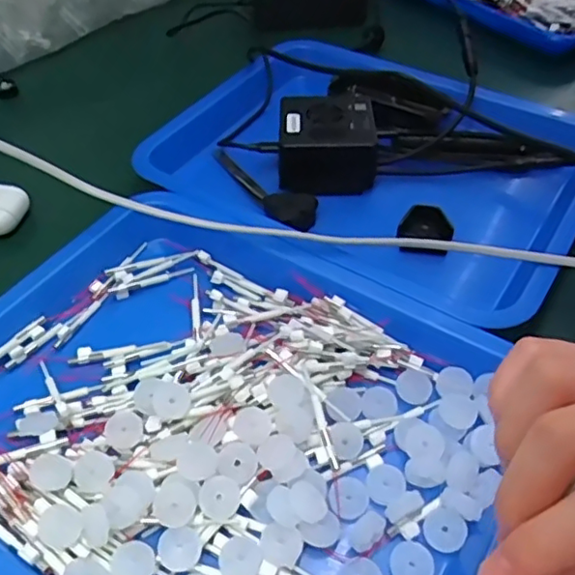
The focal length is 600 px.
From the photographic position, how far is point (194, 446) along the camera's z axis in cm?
31.1

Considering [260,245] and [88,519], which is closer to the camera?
[88,519]

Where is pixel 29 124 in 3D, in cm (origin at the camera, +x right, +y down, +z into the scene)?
(-27.5, -17.4, 62.7)

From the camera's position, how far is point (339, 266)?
40.2 cm

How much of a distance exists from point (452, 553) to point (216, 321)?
191 millimetres

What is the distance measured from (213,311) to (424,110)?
0.302 metres

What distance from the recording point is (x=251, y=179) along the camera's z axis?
1.658ft

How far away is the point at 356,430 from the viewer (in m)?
0.339

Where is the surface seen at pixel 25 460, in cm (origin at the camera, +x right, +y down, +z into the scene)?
(-14.5, 9.6, 32.4)

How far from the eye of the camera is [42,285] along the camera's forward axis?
1.301 ft

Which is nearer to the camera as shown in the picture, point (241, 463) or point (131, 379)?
point (241, 463)

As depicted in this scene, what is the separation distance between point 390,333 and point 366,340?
0.061ft

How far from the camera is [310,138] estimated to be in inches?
18.38

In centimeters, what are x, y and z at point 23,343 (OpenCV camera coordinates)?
(-17.2, 3.7, 38.3)

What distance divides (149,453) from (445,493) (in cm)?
15.9

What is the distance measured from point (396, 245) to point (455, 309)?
0.202 feet

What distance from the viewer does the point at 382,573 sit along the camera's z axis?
29.5 cm

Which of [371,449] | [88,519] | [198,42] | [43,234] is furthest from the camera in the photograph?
[198,42]

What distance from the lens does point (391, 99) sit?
0.564 m

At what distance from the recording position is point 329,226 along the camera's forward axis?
0.482 metres

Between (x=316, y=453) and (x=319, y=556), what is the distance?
5.2 cm

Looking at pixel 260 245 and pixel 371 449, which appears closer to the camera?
pixel 371 449

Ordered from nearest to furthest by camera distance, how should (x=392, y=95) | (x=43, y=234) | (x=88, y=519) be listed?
(x=88, y=519) < (x=43, y=234) < (x=392, y=95)
